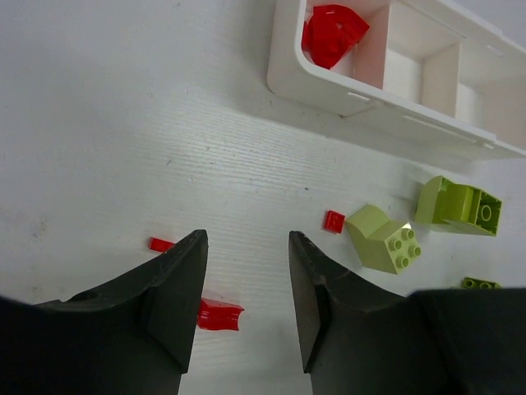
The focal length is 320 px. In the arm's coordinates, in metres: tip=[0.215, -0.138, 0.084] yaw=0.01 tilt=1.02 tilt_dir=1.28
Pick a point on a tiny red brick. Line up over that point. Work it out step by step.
Tiny red brick: at (334, 220)
Where the gripper would land: (205, 232)
Offset right in the image ≈ 0.110 m
Offset up in the image ≈ 0.008 m
Image right, in the arm's axes = (cos(yaw), sin(yaw)) = (cos(0.01), sin(0.01)) = (1.000, 0.010)
Image up, in the arm's axes = (-sin(yaw), cos(yaw)) = (-0.010, 1.000)
Move = offset right × image right + offset up × image up = 0.110 × (1.000, 0.010) + 0.008 × (-0.010, 1.000) = (0.110, 0.009) m
Target = tip + move = (0.215, -0.138) + (0.110, 0.009) = (0.325, -0.129) m
Distance to move = √(0.110² + 0.009²) = 0.110 m
Lined up before moving (within 0.02 m)? 0.110 ≥ 0.02, so no
